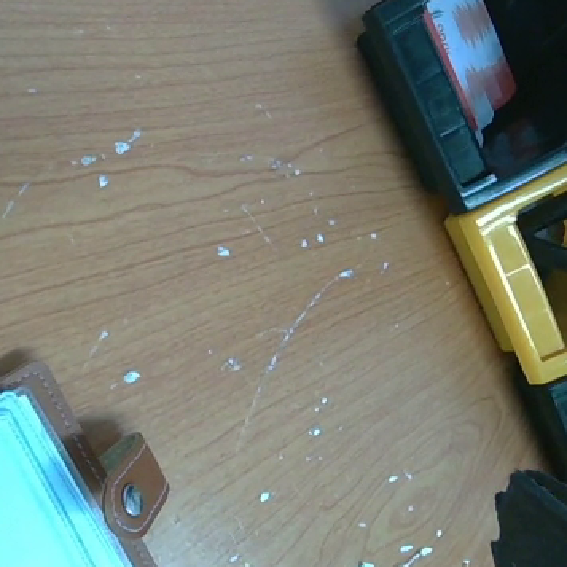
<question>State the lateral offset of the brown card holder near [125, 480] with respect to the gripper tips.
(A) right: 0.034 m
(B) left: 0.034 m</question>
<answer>B</answer>
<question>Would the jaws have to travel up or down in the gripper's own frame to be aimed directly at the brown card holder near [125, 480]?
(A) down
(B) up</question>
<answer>A</answer>
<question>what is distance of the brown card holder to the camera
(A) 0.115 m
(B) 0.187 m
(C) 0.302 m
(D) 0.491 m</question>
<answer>B</answer>
